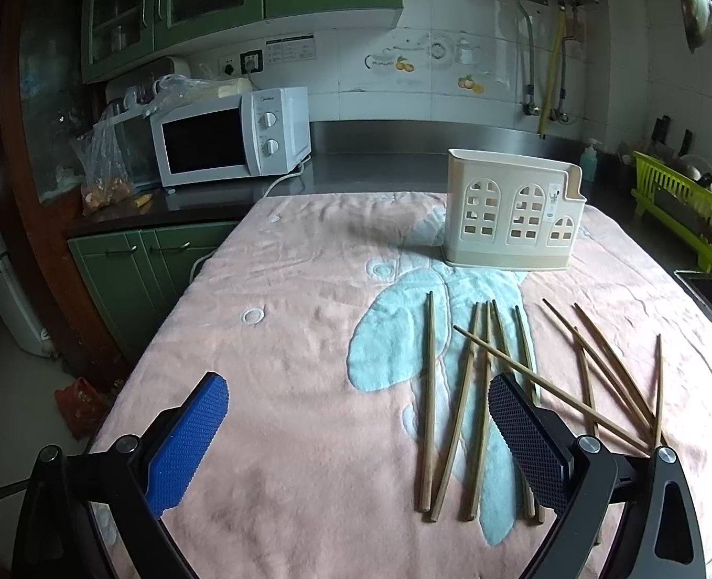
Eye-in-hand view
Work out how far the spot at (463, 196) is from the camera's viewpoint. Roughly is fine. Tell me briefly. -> That's 0.36 meters.
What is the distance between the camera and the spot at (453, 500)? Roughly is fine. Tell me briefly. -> Somewhere near 0.18 meters.
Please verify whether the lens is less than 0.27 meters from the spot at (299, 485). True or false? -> true
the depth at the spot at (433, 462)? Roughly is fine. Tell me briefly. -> The camera is 0.20 meters from the spot at (433, 462).
